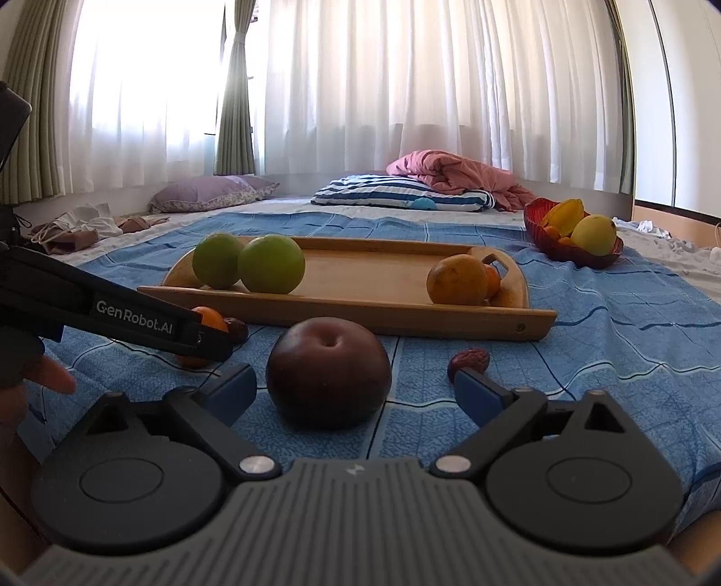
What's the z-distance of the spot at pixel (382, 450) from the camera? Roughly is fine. 137 mm.
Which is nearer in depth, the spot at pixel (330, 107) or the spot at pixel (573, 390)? The spot at pixel (573, 390).
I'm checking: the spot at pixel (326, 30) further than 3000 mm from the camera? No.
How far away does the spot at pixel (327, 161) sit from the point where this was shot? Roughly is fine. 1777 mm.
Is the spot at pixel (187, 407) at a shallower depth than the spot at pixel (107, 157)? Yes.
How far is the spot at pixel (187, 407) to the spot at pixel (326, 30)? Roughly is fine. 2085 mm.
